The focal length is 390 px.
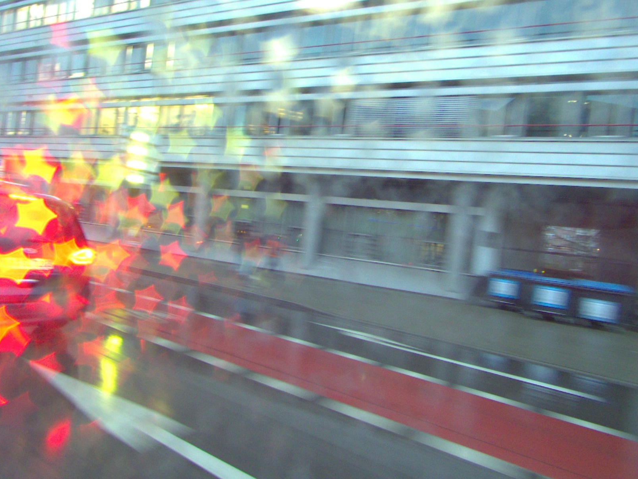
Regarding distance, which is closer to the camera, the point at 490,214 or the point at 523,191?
the point at 490,214

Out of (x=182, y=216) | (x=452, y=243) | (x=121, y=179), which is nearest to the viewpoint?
(x=452, y=243)

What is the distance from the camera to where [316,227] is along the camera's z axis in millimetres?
16874

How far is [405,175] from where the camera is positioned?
15.2 metres

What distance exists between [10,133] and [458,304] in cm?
2311

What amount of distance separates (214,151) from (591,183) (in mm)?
14728

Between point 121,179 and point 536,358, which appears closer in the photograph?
point 536,358

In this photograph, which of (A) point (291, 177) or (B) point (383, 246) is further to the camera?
(A) point (291, 177)

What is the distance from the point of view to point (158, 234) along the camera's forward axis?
1688cm

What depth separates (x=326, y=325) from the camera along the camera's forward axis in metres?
17.1

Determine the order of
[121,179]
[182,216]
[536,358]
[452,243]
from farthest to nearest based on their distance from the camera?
[182,216]
[121,179]
[452,243]
[536,358]

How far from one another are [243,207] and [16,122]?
506 inches

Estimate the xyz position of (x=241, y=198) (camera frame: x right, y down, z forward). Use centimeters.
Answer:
(-378, -194, 1921)

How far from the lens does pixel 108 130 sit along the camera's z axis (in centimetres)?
1557

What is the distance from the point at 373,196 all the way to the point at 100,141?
11.2 meters

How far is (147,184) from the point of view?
54.6 feet

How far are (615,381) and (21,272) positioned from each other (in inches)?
352

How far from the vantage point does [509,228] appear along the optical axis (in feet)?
55.5

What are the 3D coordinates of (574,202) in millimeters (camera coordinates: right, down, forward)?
(9811, -1376, 15478)

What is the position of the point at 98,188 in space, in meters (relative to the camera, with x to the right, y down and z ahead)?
(-8.90, -1.96, 15.64)

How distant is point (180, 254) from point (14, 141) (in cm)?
1081

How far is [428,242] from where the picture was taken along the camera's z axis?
1585 cm

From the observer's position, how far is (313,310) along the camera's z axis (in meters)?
10.0
